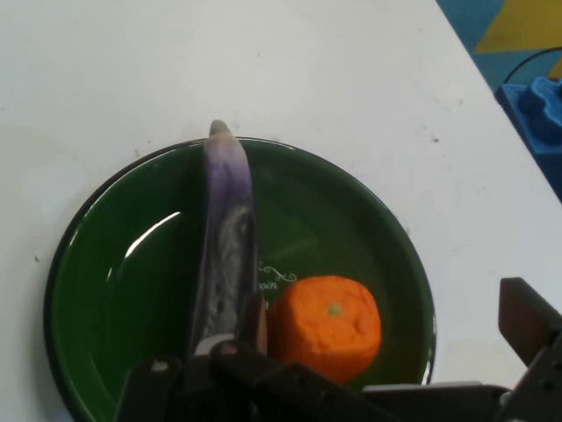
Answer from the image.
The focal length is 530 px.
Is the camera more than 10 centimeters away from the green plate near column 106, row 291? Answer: Yes
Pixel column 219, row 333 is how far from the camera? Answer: Pixel column 219, row 333 sits 27.6 centimeters from the camera.
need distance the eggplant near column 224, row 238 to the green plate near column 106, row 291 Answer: The green plate near column 106, row 291 lies at a distance from the eggplant near column 224, row 238 of about 7.8 centimeters.
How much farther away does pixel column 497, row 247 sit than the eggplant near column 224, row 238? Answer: Along the optical axis, pixel column 497, row 247 lies beyond the eggplant near column 224, row 238 by 10.8 centimeters.
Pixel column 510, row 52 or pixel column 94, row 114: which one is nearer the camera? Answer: Weighing pixel column 510, row 52 against pixel column 94, row 114 for camera distance, the nearer is pixel column 94, row 114.
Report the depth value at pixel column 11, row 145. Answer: In camera coordinates, pixel column 11, row 145 has a depth of 35.9 centimeters.
